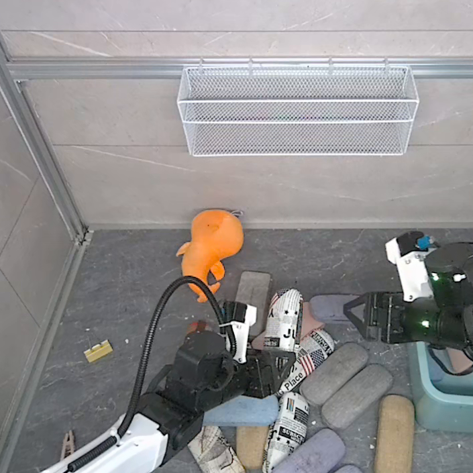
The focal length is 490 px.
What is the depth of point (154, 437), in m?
0.575
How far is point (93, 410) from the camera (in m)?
0.929
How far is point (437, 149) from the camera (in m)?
1.093
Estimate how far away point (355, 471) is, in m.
0.828
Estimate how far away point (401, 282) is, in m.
0.641
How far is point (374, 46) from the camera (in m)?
0.918
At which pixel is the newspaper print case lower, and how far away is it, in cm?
(291, 429), 86.1 cm
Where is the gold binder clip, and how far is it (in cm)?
(96, 352), 98.8 cm
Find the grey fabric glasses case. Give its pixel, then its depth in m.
(364, 390), 0.916 m
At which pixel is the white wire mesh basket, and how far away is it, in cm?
(224, 115), 90.1 cm
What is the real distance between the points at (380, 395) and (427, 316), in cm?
36.8
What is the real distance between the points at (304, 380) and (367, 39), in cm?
64.9
